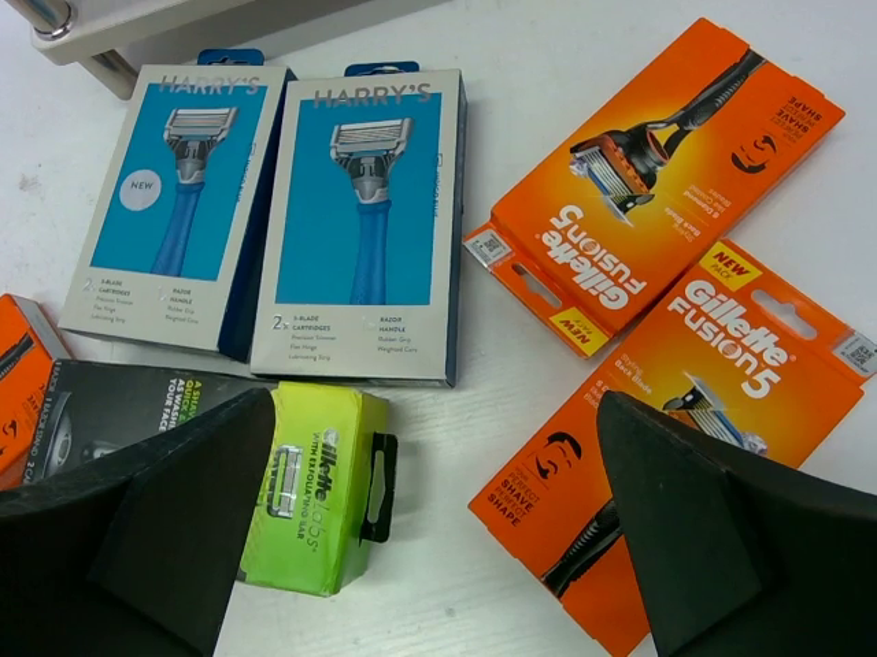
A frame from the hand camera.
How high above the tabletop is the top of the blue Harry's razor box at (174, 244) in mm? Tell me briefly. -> It reaches 35 mm.
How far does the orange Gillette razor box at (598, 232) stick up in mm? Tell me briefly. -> It stands 26 mm high.
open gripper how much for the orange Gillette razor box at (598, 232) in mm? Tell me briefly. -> Something like 98 mm.
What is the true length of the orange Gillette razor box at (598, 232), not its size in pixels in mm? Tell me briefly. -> Estimated 195 mm.
